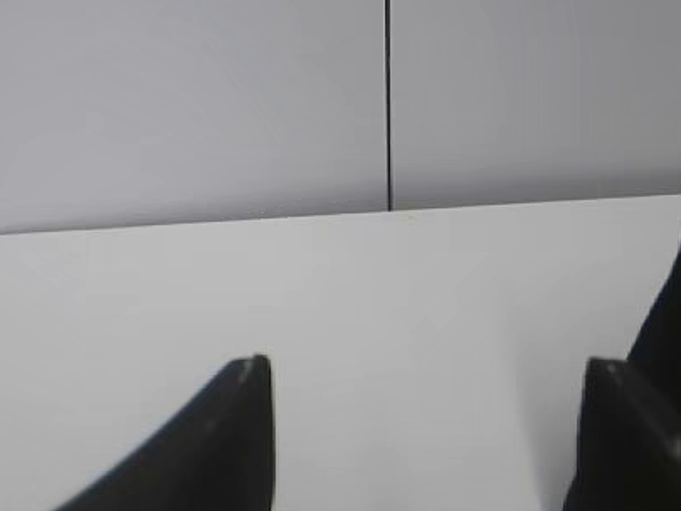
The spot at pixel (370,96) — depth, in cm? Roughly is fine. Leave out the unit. 49
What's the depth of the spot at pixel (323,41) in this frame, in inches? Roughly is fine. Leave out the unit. 19
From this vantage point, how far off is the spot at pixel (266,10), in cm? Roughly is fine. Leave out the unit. 46
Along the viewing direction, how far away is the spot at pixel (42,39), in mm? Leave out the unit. 456
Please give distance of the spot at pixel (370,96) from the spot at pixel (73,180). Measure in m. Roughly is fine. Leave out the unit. 0.19
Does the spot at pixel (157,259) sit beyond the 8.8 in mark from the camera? Yes.
